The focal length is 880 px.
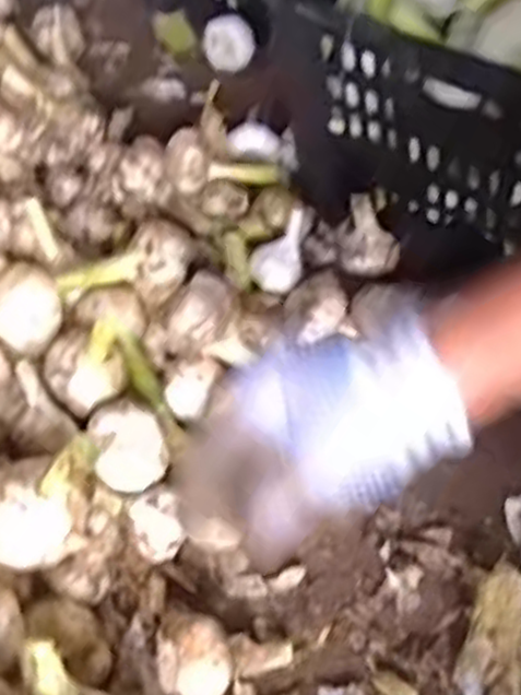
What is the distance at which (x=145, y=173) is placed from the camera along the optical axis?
27.99 inches

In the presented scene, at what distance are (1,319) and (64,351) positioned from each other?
0.185 feet

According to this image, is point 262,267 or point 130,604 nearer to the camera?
point 130,604

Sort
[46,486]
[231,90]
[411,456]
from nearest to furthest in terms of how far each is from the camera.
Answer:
[411,456]
[46,486]
[231,90]

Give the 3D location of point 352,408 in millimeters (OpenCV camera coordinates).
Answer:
(37, 25, 354)

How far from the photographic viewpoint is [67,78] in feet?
2.771

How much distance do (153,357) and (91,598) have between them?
202 millimetres

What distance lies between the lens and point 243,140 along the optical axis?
820 millimetres

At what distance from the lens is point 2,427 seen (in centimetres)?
56.1

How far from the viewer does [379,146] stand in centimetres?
70.2

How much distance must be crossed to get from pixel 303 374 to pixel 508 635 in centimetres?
25.9

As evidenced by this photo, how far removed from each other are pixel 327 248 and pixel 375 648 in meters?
0.352

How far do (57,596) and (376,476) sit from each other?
9.73 inches

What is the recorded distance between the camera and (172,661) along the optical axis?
1.618 ft

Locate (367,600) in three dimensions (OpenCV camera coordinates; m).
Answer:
(0.070, 0.164, 0.560)

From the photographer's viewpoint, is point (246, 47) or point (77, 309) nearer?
point (77, 309)

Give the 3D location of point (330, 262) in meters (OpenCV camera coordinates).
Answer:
(0.059, -0.071, 0.759)

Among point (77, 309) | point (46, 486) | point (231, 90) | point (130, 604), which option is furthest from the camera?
point (231, 90)

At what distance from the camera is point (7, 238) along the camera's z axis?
0.683 m

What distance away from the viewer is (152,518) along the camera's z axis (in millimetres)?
551

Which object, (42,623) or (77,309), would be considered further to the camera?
(77,309)

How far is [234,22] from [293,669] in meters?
0.659

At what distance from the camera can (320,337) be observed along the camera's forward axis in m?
0.662
